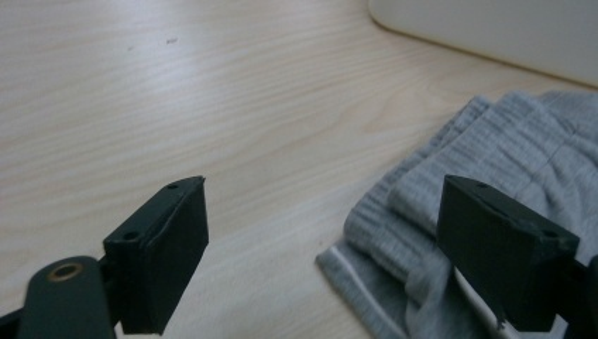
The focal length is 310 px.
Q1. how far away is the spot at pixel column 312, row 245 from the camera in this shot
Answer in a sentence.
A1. It's roughly 0.164 m from the lens.

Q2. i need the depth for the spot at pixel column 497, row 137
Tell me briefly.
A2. Close to 0.173 m.

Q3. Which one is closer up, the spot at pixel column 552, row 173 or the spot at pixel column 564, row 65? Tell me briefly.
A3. The spot at pixel column 552, row 173.

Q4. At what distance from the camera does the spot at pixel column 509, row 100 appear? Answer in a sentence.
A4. The depth is 0.189 m.

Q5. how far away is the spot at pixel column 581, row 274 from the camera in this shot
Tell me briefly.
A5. Close to 0.063 m.

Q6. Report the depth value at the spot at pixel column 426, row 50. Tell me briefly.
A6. Maybe 0.280 m.

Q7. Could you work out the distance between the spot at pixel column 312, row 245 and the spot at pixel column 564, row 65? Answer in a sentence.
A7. They're about 0.277 m apart.

